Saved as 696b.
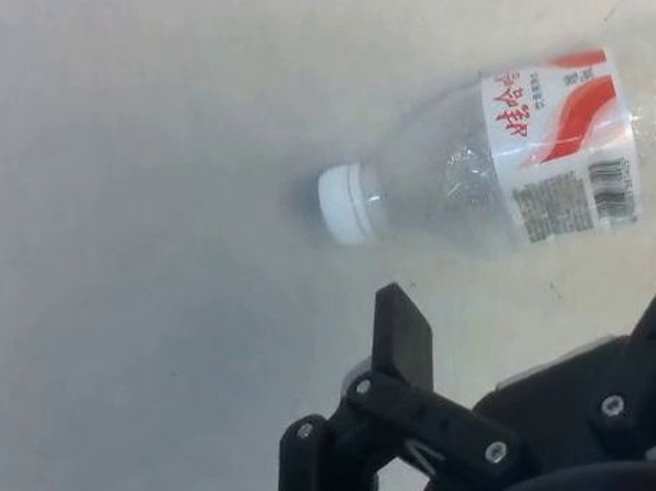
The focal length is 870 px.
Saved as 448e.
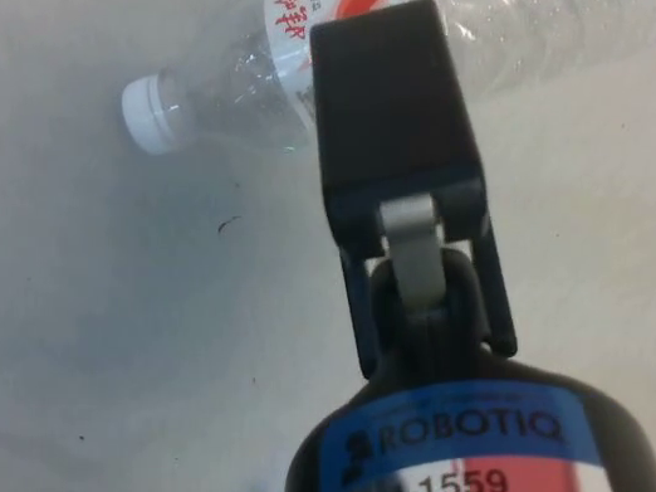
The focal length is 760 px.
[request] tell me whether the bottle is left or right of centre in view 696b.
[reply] right
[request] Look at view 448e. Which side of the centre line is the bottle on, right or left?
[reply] right
